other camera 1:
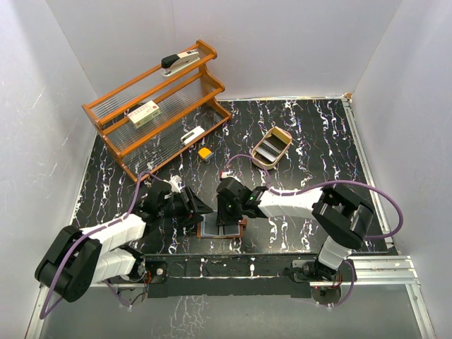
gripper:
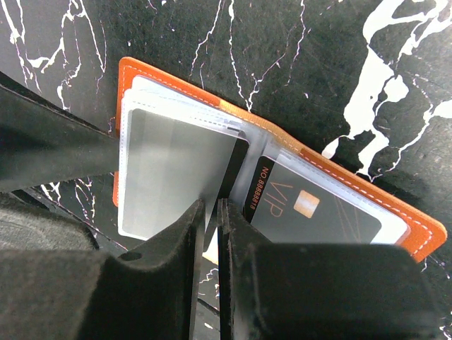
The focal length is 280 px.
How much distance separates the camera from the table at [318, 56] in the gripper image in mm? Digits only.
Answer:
103
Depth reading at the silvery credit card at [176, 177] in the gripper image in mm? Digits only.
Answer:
142
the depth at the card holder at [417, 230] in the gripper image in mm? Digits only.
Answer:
110
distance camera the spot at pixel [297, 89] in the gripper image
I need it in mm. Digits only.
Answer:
112
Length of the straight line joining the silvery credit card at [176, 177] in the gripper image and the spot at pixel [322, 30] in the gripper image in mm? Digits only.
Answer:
91
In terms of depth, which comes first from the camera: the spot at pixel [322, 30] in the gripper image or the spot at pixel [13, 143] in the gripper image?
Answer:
spot at pixel [322, 30] in the gripper image
